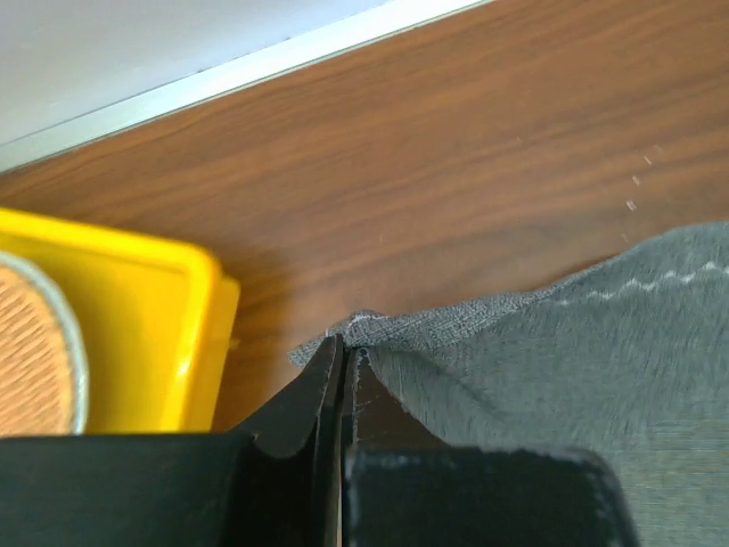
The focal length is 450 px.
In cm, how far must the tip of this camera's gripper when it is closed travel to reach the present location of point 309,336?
12.9

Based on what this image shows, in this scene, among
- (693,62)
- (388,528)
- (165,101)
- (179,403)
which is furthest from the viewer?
(165,101)

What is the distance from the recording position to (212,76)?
31.1 centimetres

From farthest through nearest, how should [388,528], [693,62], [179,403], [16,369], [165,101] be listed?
[165,101]
[16,369]
[693,62]
[179,403]
[388,528]

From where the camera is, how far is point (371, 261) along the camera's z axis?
270mm

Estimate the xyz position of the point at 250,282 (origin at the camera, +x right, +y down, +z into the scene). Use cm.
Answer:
(-7.8, 0.3, 28.5)

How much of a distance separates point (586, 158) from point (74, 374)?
1.039 ft

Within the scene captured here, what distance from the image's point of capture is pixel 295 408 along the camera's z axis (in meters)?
0.088

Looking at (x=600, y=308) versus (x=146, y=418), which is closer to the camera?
(x=600, y=308)

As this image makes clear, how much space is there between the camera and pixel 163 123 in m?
0.313

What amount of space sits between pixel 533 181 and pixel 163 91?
26.5cm

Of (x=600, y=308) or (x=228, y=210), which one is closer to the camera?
(x=600, y=308)

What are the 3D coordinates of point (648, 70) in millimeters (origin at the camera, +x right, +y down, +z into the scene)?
(156, -117, 248)

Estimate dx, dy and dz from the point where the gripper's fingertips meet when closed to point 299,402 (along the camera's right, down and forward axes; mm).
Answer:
(-7, 1, -57)

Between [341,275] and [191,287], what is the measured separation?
88 mm

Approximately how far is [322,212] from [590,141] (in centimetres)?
16.2

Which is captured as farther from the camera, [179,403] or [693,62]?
[693,62]

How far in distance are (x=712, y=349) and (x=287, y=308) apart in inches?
9.20

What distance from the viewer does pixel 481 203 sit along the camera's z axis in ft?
0.852

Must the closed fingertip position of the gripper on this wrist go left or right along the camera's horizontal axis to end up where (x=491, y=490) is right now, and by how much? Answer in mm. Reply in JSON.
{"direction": "right", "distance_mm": 17}

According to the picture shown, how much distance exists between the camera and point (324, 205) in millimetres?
280

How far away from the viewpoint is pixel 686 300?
0.748 feet

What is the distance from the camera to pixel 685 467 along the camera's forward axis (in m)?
0.222

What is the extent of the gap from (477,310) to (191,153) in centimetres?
21.8

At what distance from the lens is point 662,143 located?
243 millimetres

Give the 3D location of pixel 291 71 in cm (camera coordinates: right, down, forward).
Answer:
(-5.5, -14.0, 30.0)

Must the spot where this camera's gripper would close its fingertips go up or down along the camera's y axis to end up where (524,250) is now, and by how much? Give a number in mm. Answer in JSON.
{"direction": "up", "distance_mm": 40}
